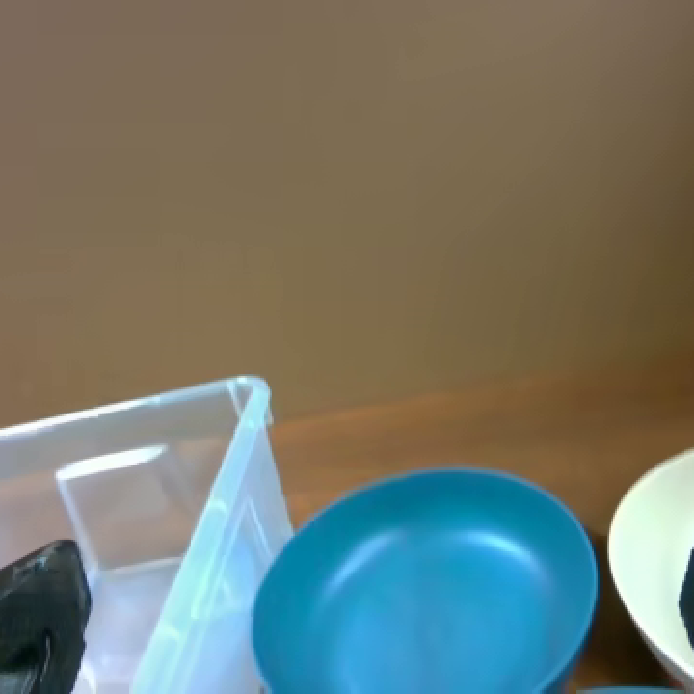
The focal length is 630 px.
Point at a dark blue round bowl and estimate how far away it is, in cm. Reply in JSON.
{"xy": [430, 588], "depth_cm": 40.6}
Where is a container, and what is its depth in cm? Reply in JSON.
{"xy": [143, 475], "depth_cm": 47.1}
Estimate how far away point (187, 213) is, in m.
0.58
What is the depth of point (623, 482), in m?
0.46
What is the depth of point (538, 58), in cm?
52.3
